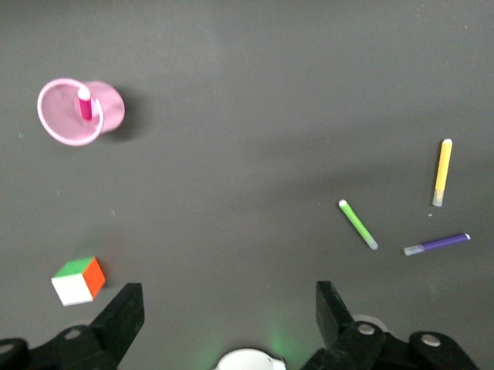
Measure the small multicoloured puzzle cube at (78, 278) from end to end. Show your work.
Actual size ≈ 9.2 cm
Opposite edges: (69, 261), (89, 300)
Apparent size = √((89 - 69)² + (300 - 261)²) = 44 px
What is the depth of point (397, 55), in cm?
49.5
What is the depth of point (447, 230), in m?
0.62
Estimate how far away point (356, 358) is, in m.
0.09
